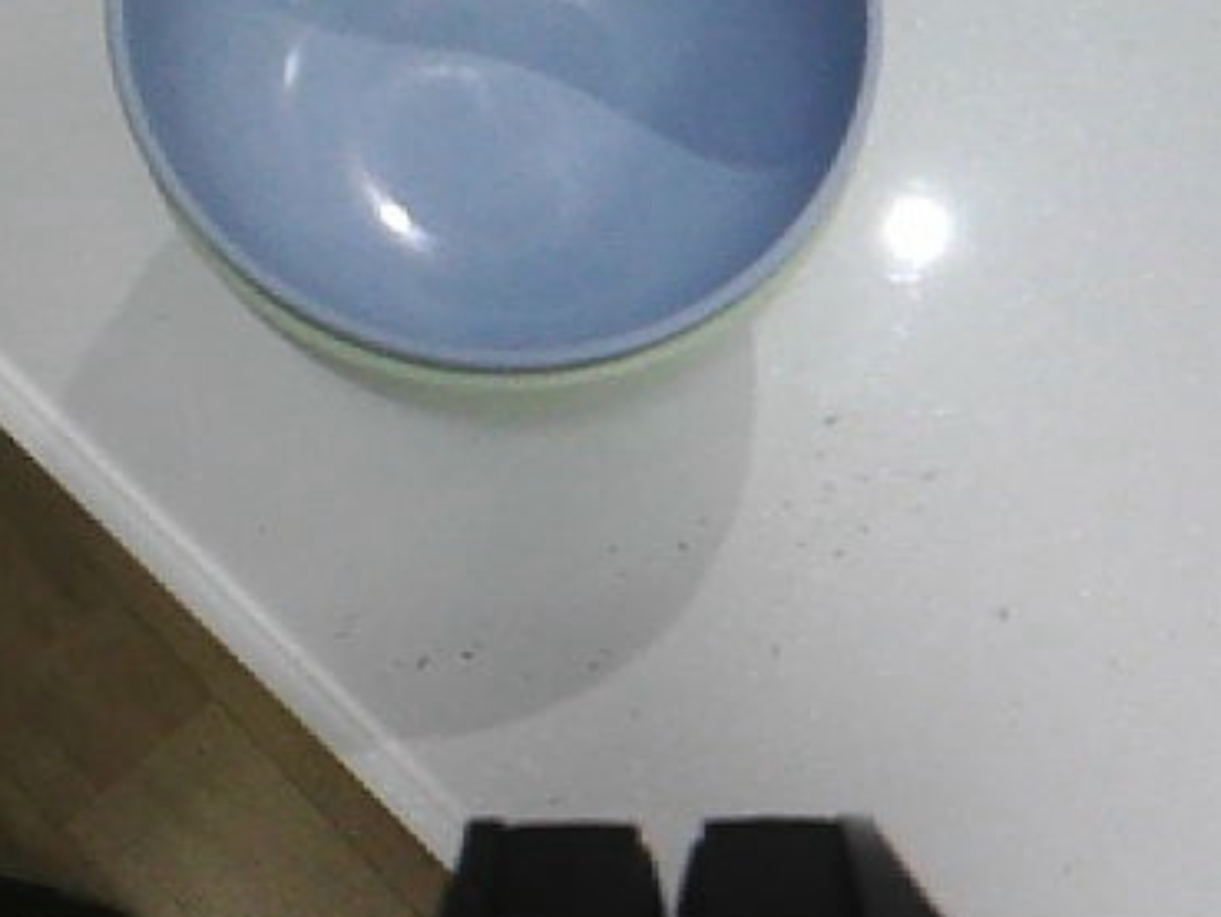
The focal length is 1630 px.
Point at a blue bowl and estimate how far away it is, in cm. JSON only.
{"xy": [491, 48], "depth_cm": 34.9}
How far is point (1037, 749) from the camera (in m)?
0.321
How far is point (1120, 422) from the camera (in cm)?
34.8
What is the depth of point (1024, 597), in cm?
33.2
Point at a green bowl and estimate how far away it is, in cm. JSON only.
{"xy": [587, 369], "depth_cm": 28.2}
